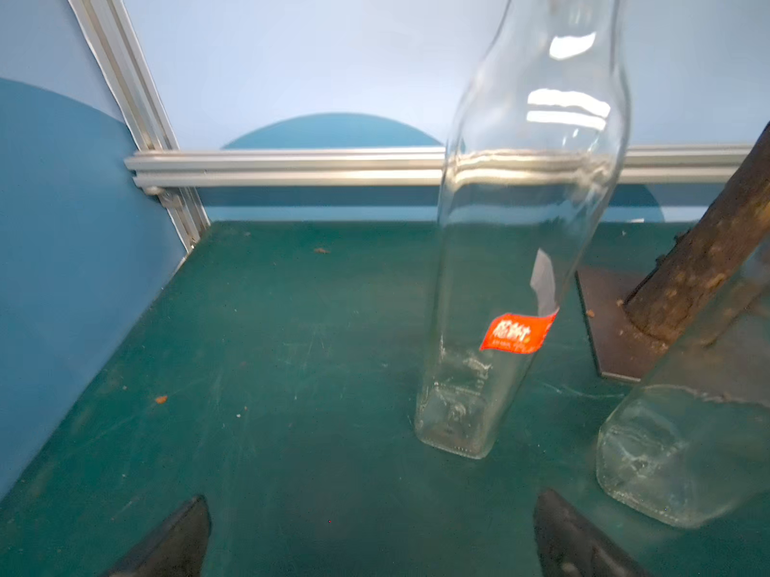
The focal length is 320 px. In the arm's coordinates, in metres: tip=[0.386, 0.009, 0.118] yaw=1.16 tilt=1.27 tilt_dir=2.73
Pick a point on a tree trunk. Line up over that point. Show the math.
Tree trunk: pixel (686, 277)
Going straight down, the gripper lands: below the picture
Error right in the picture ≈ 0.235 m
Error up in the picture ≈ 0.156 m
Picture right, in the arm's axes = (cos(yaw), sin(yaw)) = (cos(1.16), sin(1.16)) = (0.399, 0.917)
Picture up, in the arm's axes = (-sin(yaw), cos(yaw)) = (-0.917, 0.399)
Move = error right × picture right + error up × picture up = 0.235 × (0.399, 0.917) + 0.156 × (-0.917, 0.399) = (-0.049, 0.278) m
Goal = tip + move = (0.386, 0.009) + (-0.049, 0.278) = (0.337, 0.287) m
Length of the move = √((-0.049)² + 0.278²) = 0.282 m
Lined up to begin with (within 0.02 m)? 0.282 ≥ 0.02, so no
